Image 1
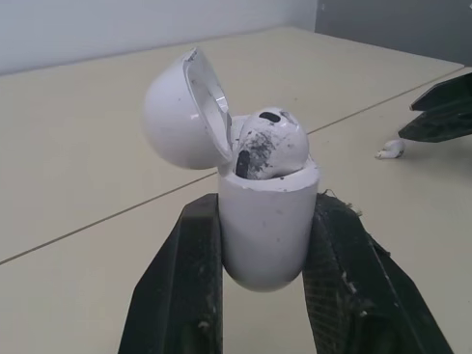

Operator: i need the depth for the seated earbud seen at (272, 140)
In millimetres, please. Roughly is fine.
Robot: ~71 mm
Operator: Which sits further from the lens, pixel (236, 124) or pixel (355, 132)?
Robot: pixel (355, 132)
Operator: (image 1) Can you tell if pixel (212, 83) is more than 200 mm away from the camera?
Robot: no
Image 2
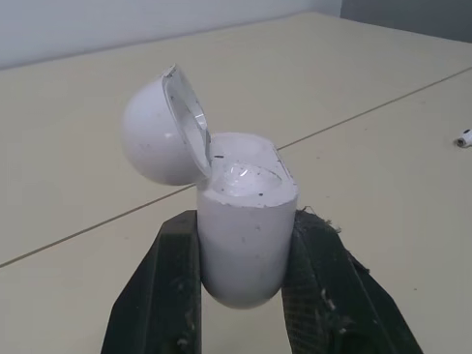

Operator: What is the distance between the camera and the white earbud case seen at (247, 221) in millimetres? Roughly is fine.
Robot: ~71 mm
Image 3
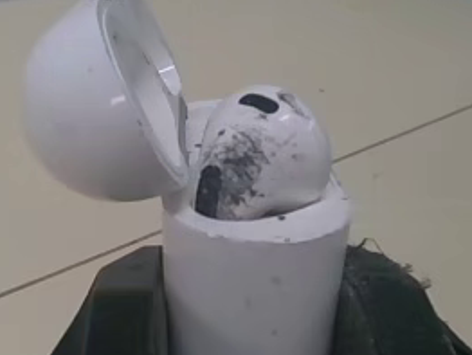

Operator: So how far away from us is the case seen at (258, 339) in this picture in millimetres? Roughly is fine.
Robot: ~73 mm
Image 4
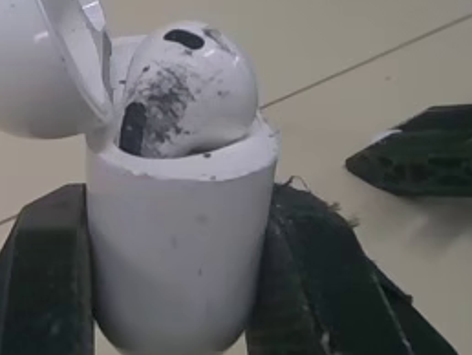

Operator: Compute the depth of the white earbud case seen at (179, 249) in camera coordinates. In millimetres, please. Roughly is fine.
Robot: ~73 mm
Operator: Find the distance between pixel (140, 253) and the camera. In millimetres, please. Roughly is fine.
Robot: ~74 mm
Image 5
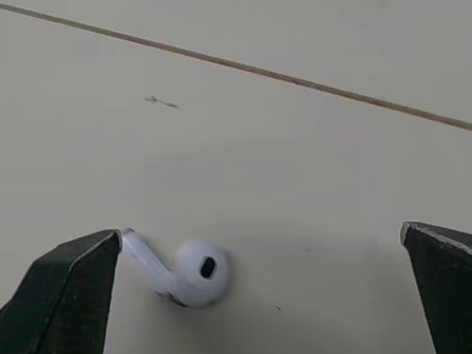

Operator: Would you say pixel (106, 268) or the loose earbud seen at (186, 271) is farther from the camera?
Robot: the loose earbud seen at (186, 271)
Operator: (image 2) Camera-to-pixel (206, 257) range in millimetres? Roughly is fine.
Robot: ~79 mm
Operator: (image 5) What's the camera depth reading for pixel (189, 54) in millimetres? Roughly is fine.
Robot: ~174 mm
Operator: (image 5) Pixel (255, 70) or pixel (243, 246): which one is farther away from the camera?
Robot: pixel (255, 70)
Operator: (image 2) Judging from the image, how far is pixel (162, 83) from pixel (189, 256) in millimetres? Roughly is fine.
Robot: ~33 mm
